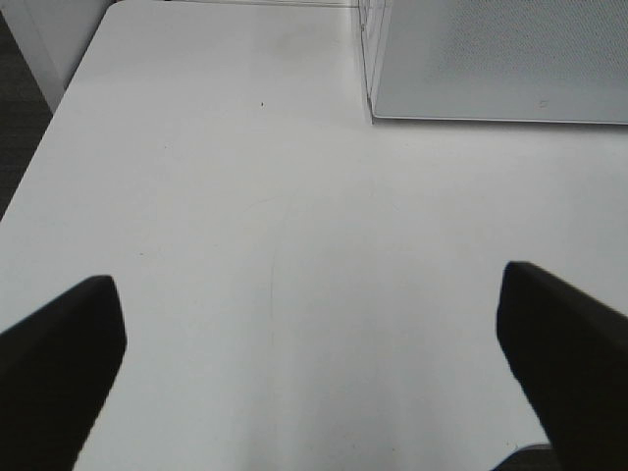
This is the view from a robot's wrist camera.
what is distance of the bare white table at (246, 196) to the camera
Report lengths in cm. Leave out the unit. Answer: 48.0
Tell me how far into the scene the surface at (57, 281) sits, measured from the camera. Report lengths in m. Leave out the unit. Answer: 0.414
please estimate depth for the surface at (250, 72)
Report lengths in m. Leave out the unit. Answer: 0.610
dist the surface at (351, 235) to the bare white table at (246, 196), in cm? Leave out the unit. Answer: 11.2
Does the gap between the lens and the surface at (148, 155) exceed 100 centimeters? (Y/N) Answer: N
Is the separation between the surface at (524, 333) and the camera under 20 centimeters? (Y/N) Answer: Y
